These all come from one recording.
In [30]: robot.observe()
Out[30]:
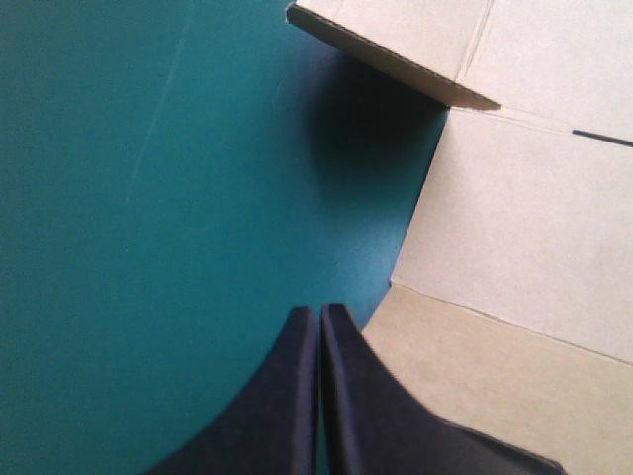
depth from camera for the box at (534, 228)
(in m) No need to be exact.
Somewhere near 0.22 metres.

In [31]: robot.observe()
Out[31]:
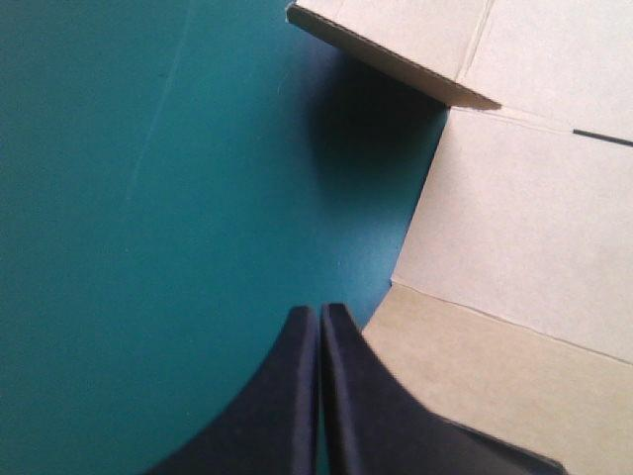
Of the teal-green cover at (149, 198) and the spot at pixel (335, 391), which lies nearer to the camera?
The spot at pixel (335, 391) is the nearer one.

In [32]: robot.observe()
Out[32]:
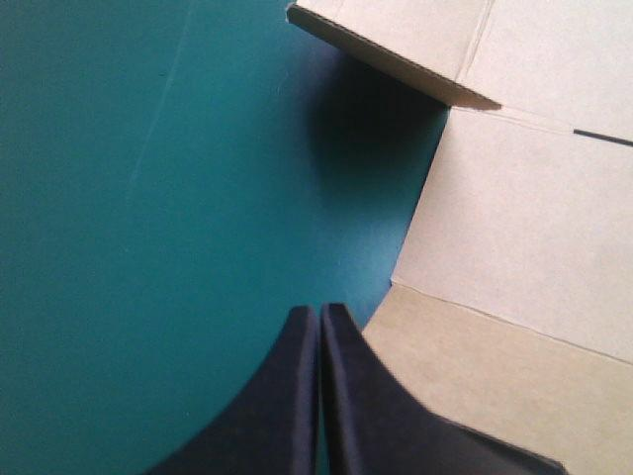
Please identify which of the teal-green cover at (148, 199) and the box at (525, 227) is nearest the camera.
Going with the box.

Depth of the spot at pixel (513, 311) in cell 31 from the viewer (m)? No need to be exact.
That's 0.21 metres.

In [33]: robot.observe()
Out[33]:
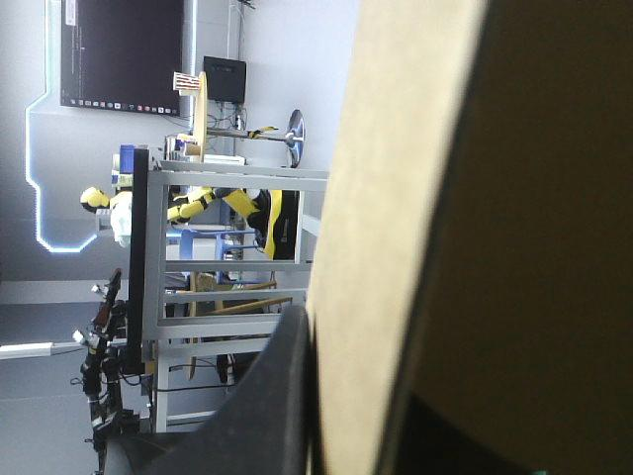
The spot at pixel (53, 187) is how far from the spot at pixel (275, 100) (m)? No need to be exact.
Estimated: 3.16 metres.

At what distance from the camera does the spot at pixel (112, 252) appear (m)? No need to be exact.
About 6.22 metres.

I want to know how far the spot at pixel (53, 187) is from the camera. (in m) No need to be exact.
Roughly 5.93 metres from the viewpoint.

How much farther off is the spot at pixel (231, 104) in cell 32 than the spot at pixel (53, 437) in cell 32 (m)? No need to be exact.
Around 0.05 metres, I think.

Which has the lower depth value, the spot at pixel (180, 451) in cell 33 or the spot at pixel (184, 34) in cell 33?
It's the spot at pixel (180, 451) in cell 33.

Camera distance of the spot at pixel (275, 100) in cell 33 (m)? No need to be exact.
The depth is 4.60 metres.

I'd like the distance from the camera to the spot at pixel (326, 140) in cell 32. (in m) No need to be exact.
Its depth is about 0.25 metres.

